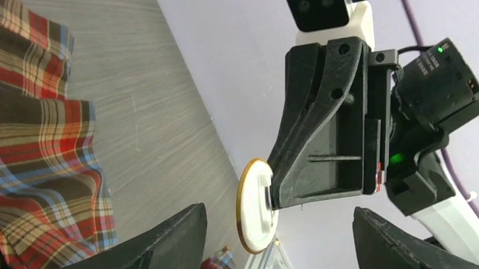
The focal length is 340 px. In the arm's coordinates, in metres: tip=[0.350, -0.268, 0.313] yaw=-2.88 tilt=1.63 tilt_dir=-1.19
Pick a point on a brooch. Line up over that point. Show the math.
Brooch: at (256, 207)
Going straight down, the gripper lands at: (260, 216)
Gap right in the image ~ -0.004 m
Gap up in the image ~ 0.001 m
Image right, in the arm's axes = (cos(yaw), sin(yaw)) = (cos(-2.88), sin(-2.88)) = (-0.966, -0.259)
Image up, in the arm's axes = (-sin(yaw), cos(yaw)) = (0.259, -0.966)
Move = gap right * image right + gap up * image up = -0.004 * (-0.966, -0.259) + 0.001 * (0.259, -0.966) = (0.004, 0.000) m
Goal = tip + move = (0.350, -0.268) + (0.004, 0.000) = (0.354, -0.268) m
Length of the move = sqrt(0.004**2 + 0.000**2) = 0.004 m
Lined up before moving (within 0.02 m)? 0.004 < 0.02, so yes
